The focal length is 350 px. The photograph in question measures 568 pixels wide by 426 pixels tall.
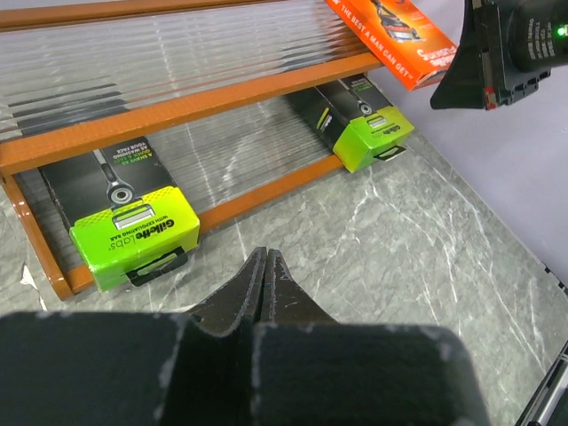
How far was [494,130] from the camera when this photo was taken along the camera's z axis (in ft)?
1.849

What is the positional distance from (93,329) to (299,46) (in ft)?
1.269

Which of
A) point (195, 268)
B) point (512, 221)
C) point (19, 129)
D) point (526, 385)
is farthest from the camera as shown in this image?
point (512, 221)

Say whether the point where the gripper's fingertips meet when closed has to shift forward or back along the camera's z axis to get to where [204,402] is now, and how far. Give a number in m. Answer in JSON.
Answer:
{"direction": "back", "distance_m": 0.103}

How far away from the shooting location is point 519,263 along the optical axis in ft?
1.747

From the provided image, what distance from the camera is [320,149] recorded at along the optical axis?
518 millimetres

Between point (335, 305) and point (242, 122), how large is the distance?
0.283 meters

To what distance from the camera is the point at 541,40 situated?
0.261m

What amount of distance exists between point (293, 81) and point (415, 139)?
0.350m

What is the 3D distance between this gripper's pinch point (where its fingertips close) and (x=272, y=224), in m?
0.283

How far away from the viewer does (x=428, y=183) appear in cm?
55.7

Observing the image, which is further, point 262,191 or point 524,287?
point 524,287

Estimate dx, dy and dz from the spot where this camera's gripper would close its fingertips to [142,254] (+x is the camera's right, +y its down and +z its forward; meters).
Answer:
(-0.113, 0.016, 0.145)

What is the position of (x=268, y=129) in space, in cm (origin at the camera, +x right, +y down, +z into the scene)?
(-2.1, -12.5, 50.7)

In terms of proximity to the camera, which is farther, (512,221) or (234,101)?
(512,221)

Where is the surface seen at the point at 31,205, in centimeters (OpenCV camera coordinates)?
(-25.9, -1.0, 35.4)

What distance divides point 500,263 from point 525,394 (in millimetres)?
179

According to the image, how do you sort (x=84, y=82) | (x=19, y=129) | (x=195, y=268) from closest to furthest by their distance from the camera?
(x=19, y=129), (x=84, y=82), (x=195, y=268)

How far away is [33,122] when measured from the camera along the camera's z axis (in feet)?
0.778

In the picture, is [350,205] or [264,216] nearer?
[264,216]

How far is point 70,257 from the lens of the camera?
0.340m

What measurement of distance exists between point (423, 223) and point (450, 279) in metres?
0.087

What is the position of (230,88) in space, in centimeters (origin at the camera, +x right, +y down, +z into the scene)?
(-4.6, -11.1, 30.3)

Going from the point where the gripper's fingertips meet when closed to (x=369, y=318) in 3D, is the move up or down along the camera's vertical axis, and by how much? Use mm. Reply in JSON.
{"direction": "down", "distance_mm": 104}

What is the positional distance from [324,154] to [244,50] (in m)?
0.214

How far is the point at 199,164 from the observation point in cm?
44.2

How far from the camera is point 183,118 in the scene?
0.273m
